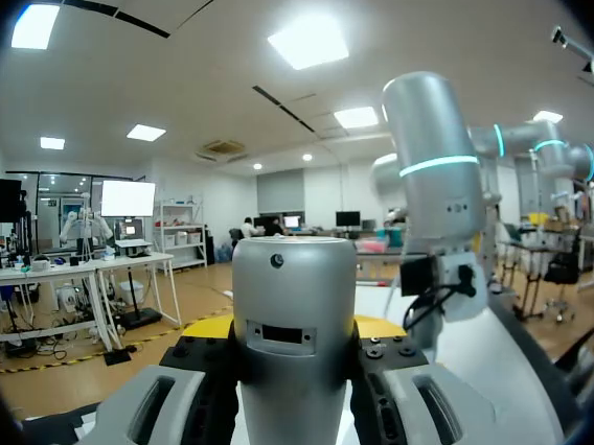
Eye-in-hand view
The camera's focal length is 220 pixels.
Can you tell how far the point at (373,63) is from the camera?
1) 1.82 meters
2) 0.88 meters
1) 1.82 meters

Which is the more faraway one, the point at (303,89) or the point at (220,282)?
1) the point at (303,89)
2) the point at (220,282)
2) the point at (220,282)

Ranking the point at (315,91) and the point at (460,194) by distance from the camera, which comes out farther?
1) the point at (315,91)
2) the point at (460,194)
1) the point at (315,91)

If I'm looking through this camera, how far away is the point at (325,79)?
1) 14.29 meters
2) 4.11 meters
3) 2.20 meters
4) 7.66 meters
3) 2.20 meters

Along the viewing direction, how far away is the point at (162,281)?
1) 1.62 meters
2) 0.39 meters
3) 0.79 meters
4) 3.32 meters
4) 3.32 meters

